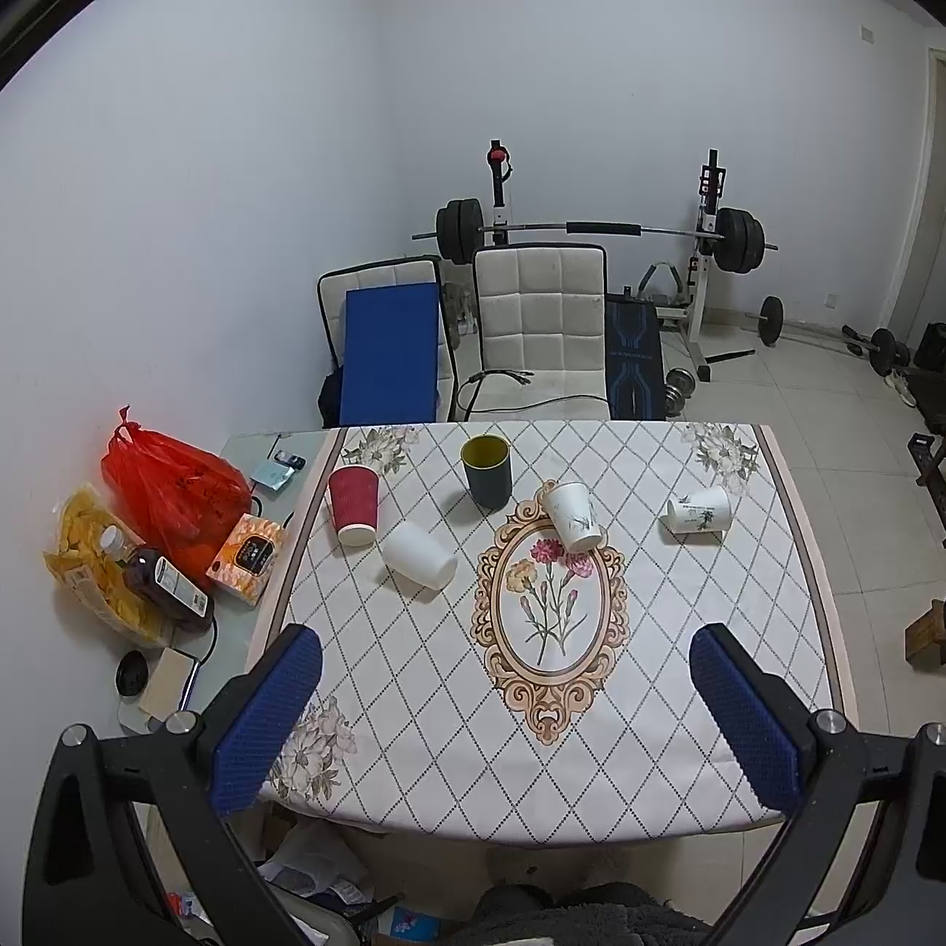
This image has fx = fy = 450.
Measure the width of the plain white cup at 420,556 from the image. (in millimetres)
About 75 mm.

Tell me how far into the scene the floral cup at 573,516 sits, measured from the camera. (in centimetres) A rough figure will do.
About 65 cm.

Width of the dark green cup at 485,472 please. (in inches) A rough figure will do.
About 3 in.

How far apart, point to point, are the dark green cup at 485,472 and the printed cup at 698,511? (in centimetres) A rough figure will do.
About 33 cm.

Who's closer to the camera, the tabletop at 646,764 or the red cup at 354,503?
The tabletop.

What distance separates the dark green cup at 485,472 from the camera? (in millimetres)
About 676 mm.

